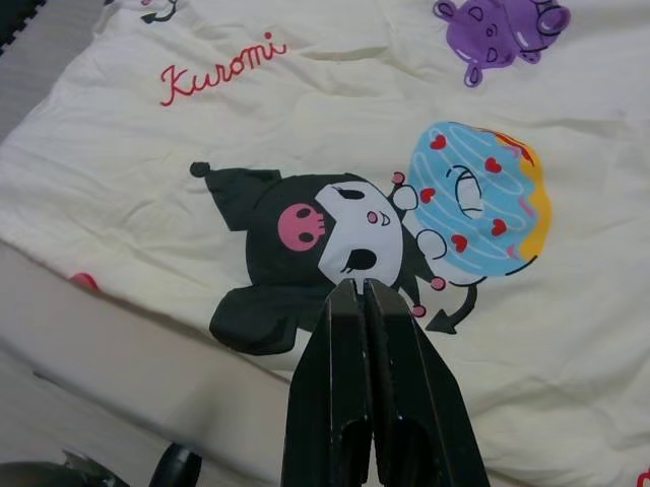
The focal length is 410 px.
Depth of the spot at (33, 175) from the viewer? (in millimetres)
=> 413
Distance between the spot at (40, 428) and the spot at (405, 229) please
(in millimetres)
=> 823
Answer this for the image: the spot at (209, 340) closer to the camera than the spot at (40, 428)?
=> Yes.
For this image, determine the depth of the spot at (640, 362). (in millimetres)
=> 274
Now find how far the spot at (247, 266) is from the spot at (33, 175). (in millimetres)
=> 253
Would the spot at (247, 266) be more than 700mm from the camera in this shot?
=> No.
